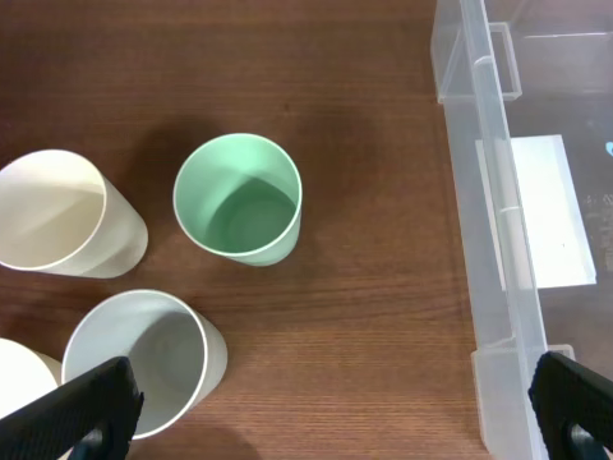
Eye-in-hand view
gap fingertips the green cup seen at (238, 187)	239 millimeters.
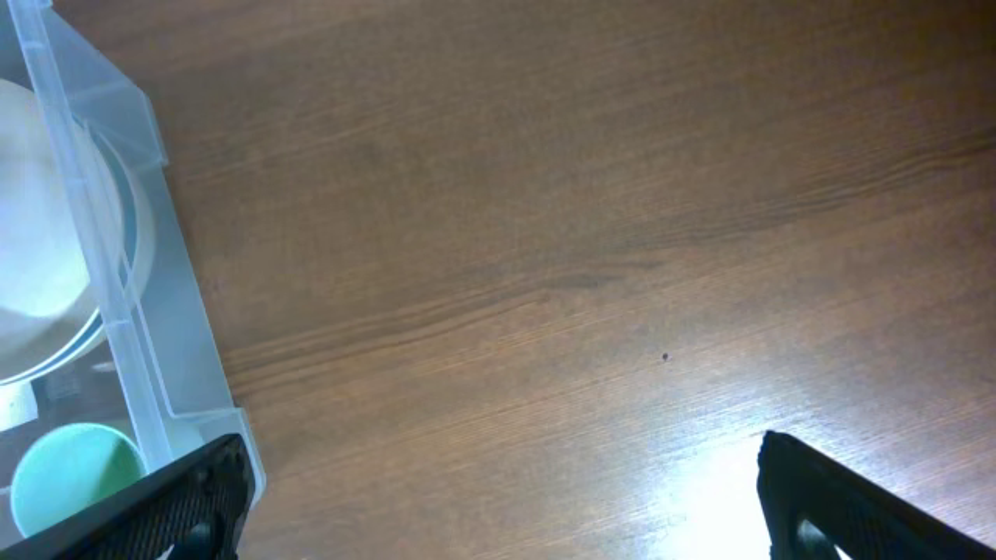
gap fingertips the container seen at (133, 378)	257 millimeters.
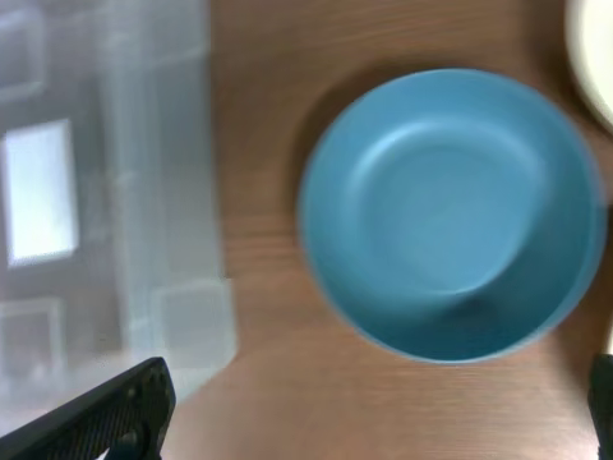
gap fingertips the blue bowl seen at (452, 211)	245 millimeters.
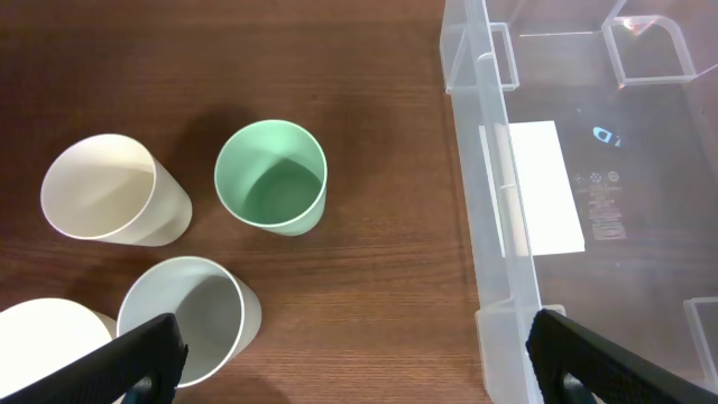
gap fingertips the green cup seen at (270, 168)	240 millimeters.
